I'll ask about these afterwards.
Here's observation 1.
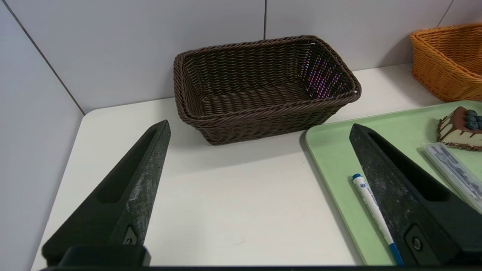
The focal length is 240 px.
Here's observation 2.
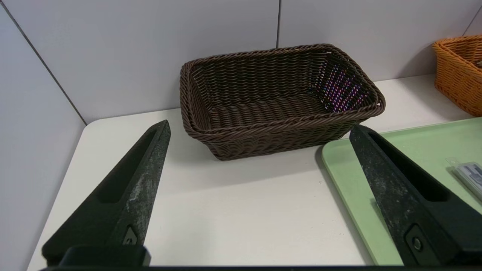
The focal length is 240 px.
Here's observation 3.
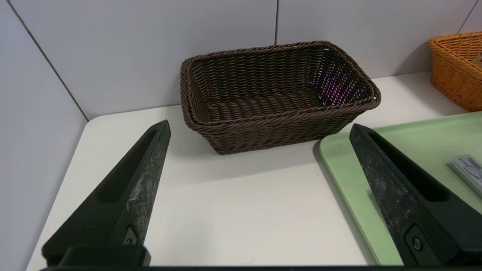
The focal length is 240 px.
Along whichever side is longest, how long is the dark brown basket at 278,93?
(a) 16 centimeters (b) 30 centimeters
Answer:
(b) 30 centimeters
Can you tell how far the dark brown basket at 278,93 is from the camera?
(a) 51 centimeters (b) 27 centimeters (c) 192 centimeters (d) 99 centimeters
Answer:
(a) 51 centimeters
